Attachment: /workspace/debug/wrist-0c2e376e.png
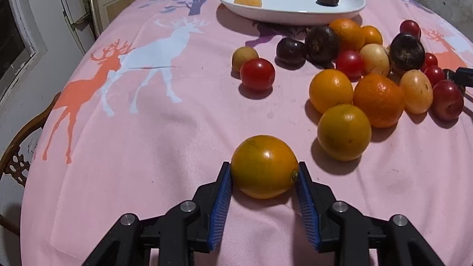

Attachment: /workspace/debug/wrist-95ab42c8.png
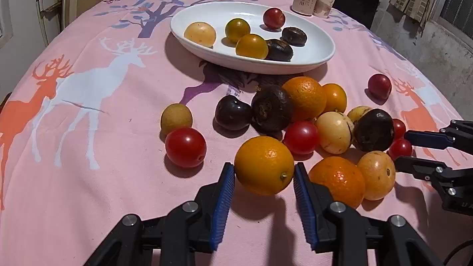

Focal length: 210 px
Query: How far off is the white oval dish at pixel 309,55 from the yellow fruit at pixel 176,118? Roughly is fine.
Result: 231 mm.
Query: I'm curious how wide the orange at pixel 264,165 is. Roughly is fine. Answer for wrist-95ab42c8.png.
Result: 36 mm.
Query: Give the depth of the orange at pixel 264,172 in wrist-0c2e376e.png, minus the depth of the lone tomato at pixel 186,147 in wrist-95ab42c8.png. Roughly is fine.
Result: -30 mm.
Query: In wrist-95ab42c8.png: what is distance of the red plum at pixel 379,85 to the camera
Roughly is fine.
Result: 261 mm.
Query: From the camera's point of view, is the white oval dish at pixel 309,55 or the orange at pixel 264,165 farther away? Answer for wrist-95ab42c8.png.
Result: The white oval dish.
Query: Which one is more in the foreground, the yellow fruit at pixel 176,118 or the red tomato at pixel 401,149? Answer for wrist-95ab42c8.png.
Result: The yellow fruit.
